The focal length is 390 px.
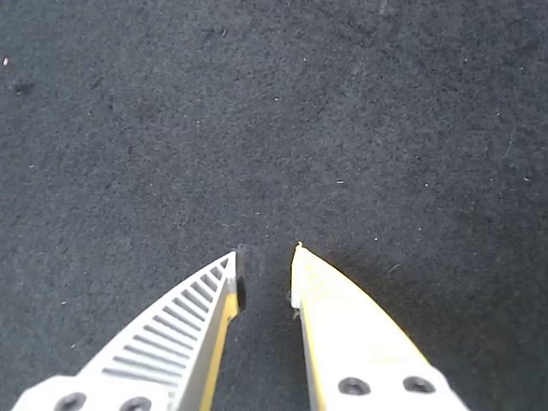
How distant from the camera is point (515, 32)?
0.161 metres

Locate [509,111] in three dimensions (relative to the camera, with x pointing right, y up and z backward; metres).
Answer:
(0.098, 0.035, -0.156)

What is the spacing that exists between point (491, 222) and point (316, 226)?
0.066 m

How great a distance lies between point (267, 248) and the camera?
0.150 meters

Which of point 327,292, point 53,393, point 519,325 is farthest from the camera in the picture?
point 519,325

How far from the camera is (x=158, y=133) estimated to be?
0.528ft

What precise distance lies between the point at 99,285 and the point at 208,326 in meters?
0.075

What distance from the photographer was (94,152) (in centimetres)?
16.1

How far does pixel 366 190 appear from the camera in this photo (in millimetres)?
152

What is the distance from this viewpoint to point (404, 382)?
7.5 cm

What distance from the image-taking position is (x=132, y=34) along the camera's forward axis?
0.169 meters

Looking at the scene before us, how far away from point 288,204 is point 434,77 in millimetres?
79

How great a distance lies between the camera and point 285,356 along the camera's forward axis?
14.3cm

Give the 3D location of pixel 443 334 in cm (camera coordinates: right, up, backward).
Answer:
(6.5, -4.8, -14.2)

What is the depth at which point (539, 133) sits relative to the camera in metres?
0.153

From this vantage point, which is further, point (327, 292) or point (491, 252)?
point (491, 252)

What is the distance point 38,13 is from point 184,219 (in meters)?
0.115

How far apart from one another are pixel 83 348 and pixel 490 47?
201 millimetres

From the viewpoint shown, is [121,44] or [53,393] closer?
[53,393]

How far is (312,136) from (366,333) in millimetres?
88

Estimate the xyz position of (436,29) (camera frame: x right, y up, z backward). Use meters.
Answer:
(0.071, 0.071, -0.163)

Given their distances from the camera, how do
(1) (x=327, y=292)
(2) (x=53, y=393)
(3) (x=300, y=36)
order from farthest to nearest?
1. (3) (x=300, y=36)
2. (1) (x=327, y=292)
3. (2) (x=53, y=393)
